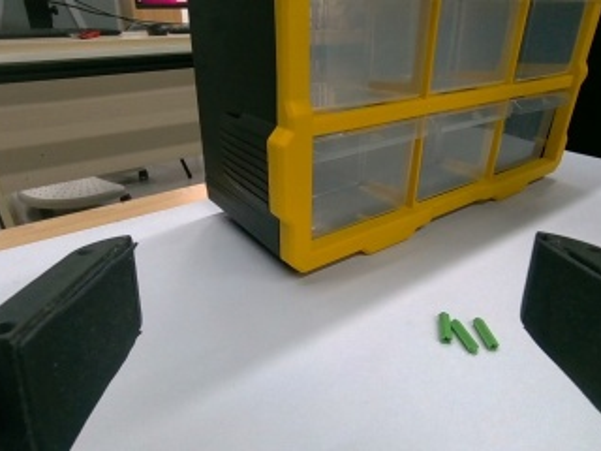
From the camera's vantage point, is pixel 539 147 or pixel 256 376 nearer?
pixel 256 376

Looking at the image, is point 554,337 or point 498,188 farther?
point 498,188

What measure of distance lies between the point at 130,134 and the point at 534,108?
1337mm

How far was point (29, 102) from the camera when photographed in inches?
47.49

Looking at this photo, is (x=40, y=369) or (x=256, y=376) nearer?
(x=40, y=369)

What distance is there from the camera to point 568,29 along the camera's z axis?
42.3 cm

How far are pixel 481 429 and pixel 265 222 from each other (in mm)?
188

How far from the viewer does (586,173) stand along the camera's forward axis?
51.6 centimetres

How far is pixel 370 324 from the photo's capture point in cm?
26.7

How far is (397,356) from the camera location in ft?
0.795

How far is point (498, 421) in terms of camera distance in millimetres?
204

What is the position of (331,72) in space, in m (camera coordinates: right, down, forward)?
(0.020, -0.100, 0.267)

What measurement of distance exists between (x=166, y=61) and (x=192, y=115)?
19.78 inches

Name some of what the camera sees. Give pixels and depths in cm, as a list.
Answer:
- sticks [464, 333]: 25.6 cm
- cabinet [378, 141]: 30.1 cm

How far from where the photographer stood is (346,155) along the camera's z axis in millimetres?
284

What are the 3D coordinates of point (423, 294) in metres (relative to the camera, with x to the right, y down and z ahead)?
(0.088, 0.049, 0.297)

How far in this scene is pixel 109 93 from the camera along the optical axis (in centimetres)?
134.1

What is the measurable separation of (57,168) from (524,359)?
4.779 feet
